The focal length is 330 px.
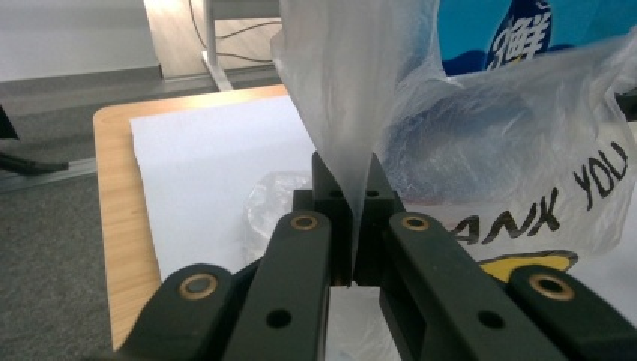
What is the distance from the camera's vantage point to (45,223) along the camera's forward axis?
0.988 m

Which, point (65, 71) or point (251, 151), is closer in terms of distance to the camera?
point (251, 151)

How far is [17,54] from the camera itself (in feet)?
4.266

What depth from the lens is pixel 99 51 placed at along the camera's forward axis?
1435 mm

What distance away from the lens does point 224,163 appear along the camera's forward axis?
1.227 feet

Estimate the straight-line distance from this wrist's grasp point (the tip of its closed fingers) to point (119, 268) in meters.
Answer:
0.268

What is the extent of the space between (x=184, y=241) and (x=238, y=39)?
6.808ft

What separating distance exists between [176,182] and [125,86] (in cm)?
149.4

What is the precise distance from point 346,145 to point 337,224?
0.073 ft

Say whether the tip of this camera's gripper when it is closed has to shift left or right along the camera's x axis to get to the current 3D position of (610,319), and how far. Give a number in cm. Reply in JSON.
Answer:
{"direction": "right", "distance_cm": 4.2}

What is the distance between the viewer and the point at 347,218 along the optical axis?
0.088 meters

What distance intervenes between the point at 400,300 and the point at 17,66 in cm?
183.3

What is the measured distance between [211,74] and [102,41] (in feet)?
1.593

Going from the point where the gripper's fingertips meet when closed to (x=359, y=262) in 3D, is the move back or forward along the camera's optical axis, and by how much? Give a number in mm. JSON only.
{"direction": "back", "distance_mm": 19}

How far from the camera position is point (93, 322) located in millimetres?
818

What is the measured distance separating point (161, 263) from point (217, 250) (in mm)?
47

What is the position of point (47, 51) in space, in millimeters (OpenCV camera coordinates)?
(-1123, -533, 1339)

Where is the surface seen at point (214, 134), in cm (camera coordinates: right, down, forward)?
(-13.0, -5.7, 40.7)

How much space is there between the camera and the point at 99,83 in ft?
4.961

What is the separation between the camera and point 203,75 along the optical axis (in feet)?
5.638

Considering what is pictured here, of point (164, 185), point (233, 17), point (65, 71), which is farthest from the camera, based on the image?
point (233, 17)

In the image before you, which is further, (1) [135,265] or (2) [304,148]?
(2) [304,148]

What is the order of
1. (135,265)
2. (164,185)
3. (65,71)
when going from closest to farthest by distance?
(135,265)
(164,185)
(65,71)

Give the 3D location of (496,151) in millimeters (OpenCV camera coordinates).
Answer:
(88, -15, 160)

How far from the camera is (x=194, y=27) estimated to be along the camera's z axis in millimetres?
2069

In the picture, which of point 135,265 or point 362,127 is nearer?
point 362,127

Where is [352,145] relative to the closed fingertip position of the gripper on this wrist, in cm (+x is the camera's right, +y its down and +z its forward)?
(0.5, -0.5, -1.7)
